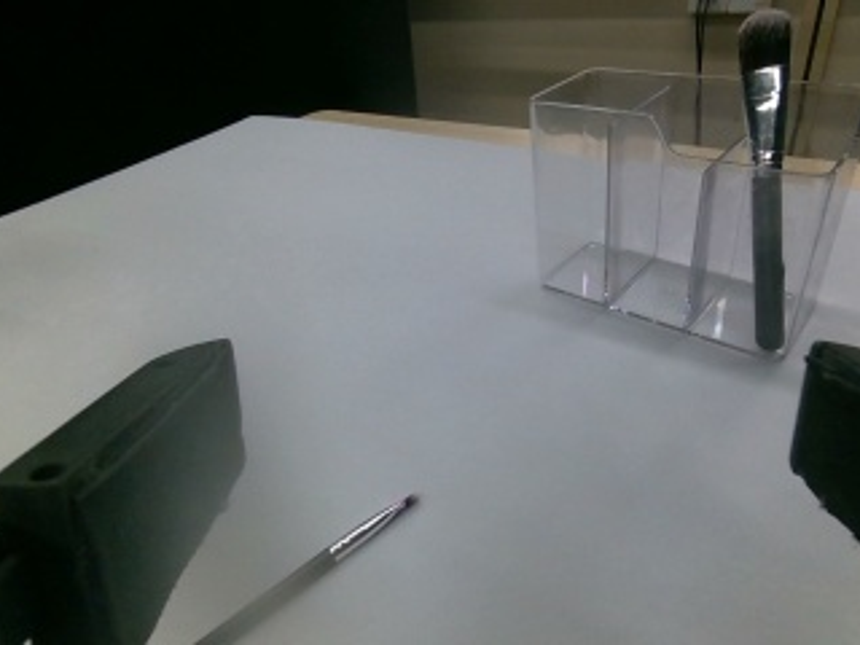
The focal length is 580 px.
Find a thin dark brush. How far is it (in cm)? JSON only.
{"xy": [764, 33], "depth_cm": 24.0}
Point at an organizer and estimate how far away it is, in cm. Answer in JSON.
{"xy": [643, 170], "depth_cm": 24.1}
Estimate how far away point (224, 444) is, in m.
0.084
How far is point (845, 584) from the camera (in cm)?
17.0
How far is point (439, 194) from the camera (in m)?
0.436
